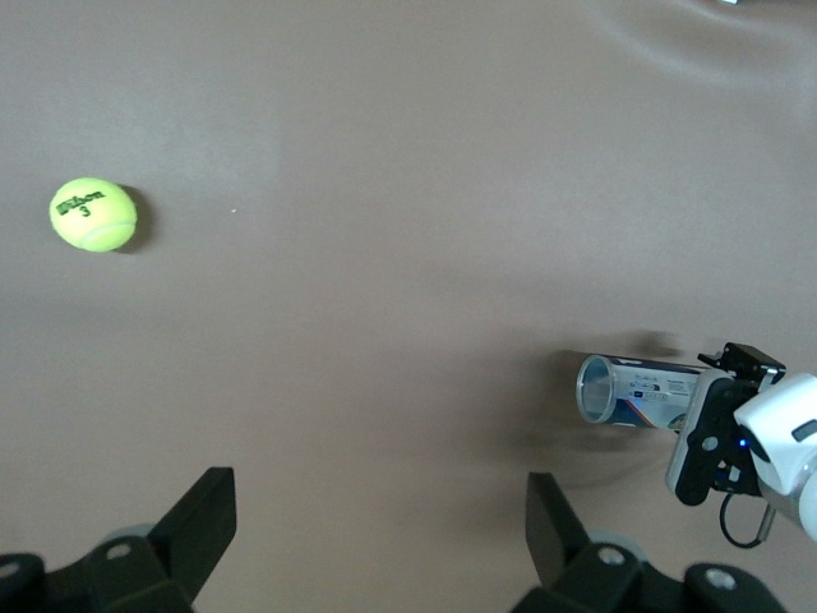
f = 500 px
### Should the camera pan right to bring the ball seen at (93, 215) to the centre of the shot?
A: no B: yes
A

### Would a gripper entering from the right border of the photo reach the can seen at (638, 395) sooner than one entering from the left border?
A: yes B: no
A

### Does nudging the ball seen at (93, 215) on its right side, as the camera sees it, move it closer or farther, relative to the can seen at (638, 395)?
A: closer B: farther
B

